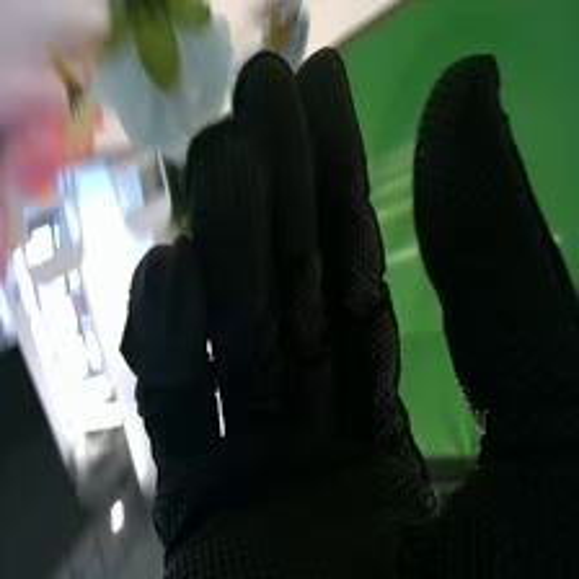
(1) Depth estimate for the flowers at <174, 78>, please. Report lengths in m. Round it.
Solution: About 0.10 metres
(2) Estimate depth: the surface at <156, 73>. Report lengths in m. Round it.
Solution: About 0.10 metres
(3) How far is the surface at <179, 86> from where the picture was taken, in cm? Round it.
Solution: About 10 centimetres
